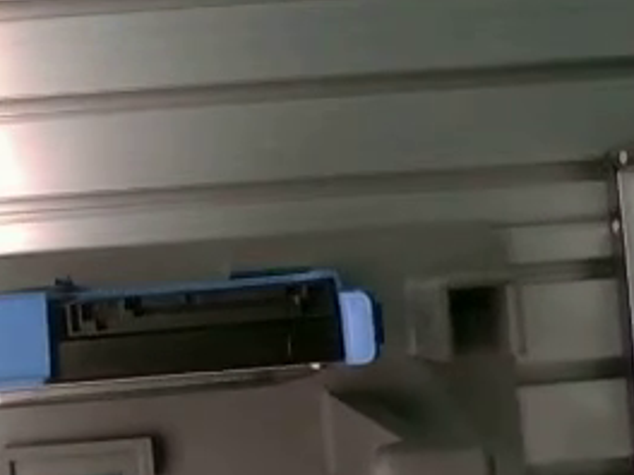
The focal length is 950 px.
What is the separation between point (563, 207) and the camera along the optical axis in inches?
15.43

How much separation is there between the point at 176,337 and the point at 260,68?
185mm

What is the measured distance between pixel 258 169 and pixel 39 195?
0.09 m

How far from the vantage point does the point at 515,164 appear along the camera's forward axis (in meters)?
0.39

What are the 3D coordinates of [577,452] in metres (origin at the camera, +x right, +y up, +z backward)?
(0.102, -0.085, -0.388)

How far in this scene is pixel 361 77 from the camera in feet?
1.26

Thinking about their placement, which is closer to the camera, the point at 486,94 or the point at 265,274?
the point at 265,274

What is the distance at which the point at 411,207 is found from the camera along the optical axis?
1.258ft

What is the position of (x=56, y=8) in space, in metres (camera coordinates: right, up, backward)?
(-0.103, 0.091, -0.370)

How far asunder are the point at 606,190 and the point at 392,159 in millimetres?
87

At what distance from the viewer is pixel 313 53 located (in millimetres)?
381

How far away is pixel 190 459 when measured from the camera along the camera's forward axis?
1.183ft

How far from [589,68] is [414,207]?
0.297 feet

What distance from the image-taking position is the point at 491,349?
0.36 metres

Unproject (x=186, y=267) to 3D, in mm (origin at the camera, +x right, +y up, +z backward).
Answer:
(-51, -12, -368)

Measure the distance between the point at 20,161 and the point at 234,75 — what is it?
0.299ft

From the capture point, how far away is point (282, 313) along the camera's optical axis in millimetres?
220

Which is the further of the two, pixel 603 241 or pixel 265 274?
pixel 603 241

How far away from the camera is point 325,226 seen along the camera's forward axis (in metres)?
0.38

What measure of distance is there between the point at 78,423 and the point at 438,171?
172 mm
